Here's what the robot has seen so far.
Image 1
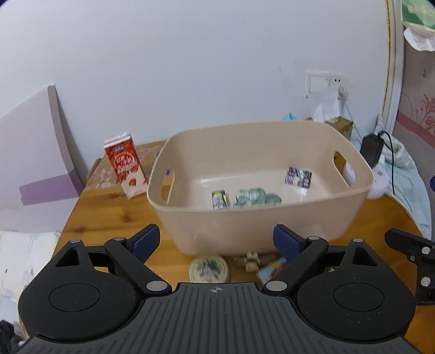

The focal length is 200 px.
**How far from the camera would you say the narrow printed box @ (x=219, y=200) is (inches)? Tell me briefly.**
13.9 in from the camera.

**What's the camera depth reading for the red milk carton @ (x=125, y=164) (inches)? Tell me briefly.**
The camera is 14.5 in from the red milk carton @ (x=125, y=164).

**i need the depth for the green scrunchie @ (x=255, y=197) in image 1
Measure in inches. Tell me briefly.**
I'd say 13.4 in.

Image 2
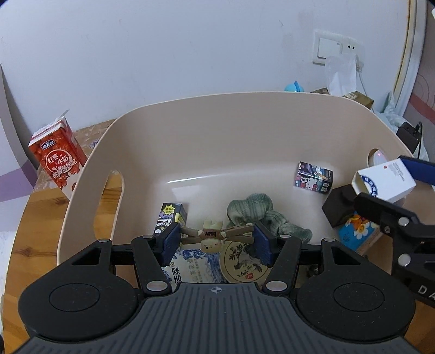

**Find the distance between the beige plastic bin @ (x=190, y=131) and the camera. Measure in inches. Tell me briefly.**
That's 9.0 in.

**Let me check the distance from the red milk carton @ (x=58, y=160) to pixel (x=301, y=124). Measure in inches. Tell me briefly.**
Roughly 12.4 in in a straight line.

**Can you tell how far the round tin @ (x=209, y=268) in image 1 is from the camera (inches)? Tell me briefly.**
Approximately 9.8 in.

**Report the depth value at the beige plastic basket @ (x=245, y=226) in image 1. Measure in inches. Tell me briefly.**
About 8.5 in.

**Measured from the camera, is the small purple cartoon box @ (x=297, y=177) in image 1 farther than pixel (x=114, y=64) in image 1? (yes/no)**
no

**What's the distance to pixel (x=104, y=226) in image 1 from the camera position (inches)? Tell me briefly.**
Estimated at 13.9 in.

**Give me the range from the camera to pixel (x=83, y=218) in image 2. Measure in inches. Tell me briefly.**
Estimated at 5.0 in.

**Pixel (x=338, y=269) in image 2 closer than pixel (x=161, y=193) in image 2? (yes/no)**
yes

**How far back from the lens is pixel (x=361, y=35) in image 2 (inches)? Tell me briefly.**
The depth is 13.1 in.

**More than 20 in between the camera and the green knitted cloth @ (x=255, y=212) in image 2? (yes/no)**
no

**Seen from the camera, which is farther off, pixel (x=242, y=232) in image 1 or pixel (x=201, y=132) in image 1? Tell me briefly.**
Pixel (x=201, y=132) in image 1.

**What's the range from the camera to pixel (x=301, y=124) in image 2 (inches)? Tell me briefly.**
Its depth is about 9.1 in.

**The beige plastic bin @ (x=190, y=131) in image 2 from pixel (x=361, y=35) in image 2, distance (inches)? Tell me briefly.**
The distance is about 21.3 in.

